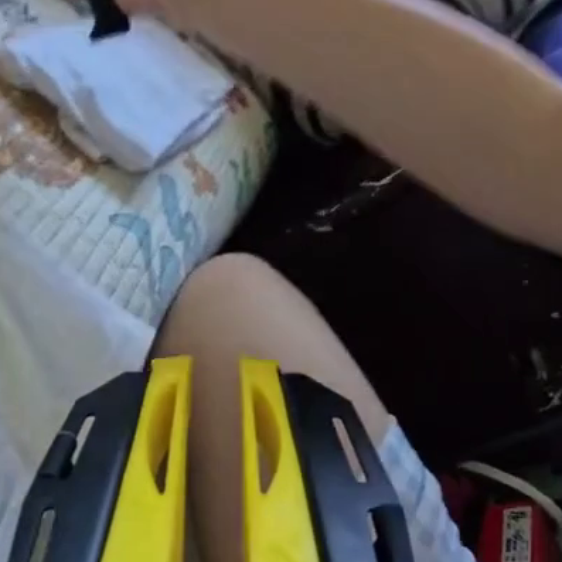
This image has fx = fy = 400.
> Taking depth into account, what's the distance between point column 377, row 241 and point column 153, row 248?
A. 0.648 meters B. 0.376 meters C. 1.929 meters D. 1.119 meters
B.
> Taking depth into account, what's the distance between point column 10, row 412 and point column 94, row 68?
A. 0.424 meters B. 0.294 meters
A.
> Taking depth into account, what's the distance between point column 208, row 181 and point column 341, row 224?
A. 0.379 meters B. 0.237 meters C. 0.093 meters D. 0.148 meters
B.
